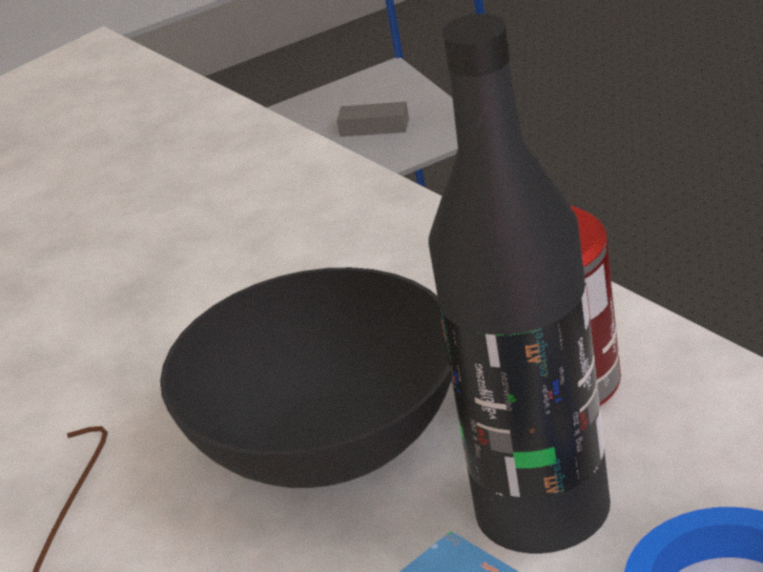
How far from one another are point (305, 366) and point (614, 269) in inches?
65.51

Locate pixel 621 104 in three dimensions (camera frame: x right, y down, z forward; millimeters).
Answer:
(412, -312, 3149)

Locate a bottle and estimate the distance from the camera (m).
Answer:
(515, 316), 0.903 m

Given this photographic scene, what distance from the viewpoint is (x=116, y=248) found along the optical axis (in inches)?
51.85

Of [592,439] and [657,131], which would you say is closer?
[592,439]

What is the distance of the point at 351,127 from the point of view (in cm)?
210.0

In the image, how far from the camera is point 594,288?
1038 mm

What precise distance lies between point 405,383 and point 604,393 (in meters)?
0.121

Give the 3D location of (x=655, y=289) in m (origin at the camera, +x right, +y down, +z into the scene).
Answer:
(0.404, 0.005, 2.700)

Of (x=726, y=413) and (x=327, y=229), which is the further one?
(x=327, y=229)

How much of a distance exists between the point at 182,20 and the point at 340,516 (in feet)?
8.078

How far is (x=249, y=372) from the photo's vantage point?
1134 millimetres

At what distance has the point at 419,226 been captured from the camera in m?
1.278

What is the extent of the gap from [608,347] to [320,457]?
0.188 metres

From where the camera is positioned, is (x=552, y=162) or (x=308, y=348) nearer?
(x=308, y=348)

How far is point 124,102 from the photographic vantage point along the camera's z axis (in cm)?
149.8

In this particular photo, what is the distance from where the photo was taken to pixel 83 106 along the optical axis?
1504 millimetres

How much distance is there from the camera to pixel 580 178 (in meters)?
2.977
